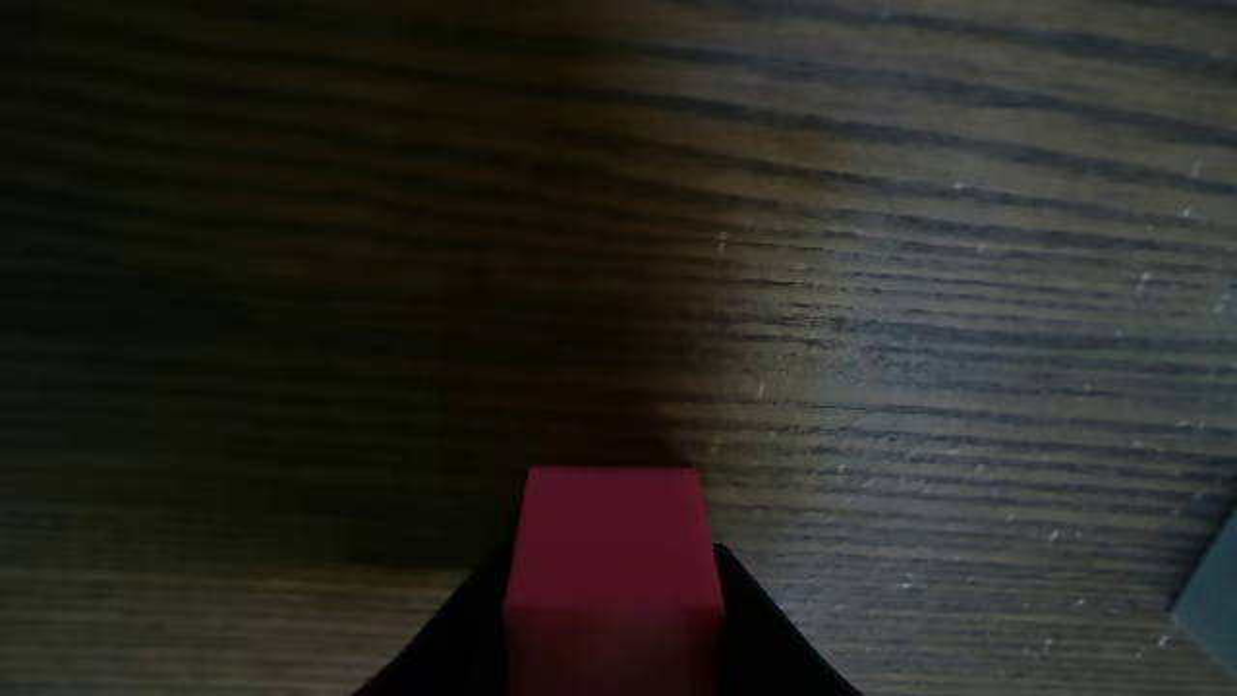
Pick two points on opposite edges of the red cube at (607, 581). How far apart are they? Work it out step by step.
Physical size ≈ 2.5 cm
Opposite edges: (509, 581), (718, 581)
Apparent size = 718 - 509 = 209 px
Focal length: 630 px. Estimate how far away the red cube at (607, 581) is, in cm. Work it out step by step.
Distance from the camera = focal length × physical size / apparent size = 630 × 2.5 / 209 = 7.5 cm
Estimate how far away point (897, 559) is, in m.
0.106
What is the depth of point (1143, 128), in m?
0.079
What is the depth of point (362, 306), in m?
0.085
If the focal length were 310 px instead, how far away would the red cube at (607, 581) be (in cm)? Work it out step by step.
Distance from the camera = focal length × physical size / apparent size = 310 × 2.5 / 209 = 3.7 cm
